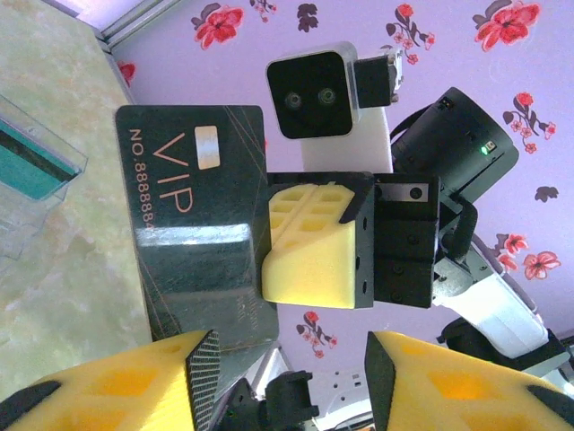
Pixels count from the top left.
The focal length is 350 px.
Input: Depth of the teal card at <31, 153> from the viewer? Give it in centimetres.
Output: Somewhere near 31.1 centimetres.
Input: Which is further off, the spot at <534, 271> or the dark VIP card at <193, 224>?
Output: The spot at <534, 271> is more distant.
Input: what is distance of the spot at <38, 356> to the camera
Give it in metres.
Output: About 0.327 metres.
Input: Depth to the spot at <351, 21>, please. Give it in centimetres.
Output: I'd estimate 70.9 centimetres.
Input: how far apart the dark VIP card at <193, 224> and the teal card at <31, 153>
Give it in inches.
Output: Looks like 11.8 inches.
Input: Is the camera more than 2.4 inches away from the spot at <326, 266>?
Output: yep
